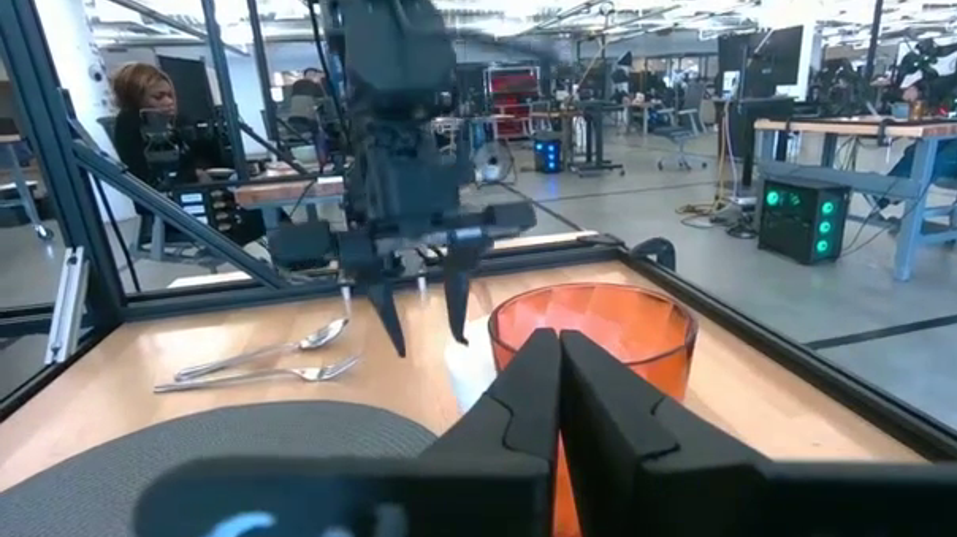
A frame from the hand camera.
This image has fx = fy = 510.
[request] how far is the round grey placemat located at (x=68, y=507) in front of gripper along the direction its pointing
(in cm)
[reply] Roughly 18.4 cm ahead of the tips.
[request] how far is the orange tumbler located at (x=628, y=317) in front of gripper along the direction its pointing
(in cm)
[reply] Roughly 13.4 cm ahead of the tips.
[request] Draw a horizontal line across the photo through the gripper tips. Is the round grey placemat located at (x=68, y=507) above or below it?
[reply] The round grey placemat located at (x=68, y=507) appears below the gripper tips in the photo.
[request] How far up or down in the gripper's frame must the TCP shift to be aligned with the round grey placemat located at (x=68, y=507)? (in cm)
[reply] The gripper should go 22.8 cm down.
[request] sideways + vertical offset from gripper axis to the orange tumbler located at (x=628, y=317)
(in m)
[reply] You'd move 0.049 m right and 0.053 m down.
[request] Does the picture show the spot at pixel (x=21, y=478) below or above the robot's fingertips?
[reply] In the picture, the spot at pixel (x=21, y=478) is below the robot's fingertips.
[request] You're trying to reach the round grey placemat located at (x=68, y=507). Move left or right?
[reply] That's left.
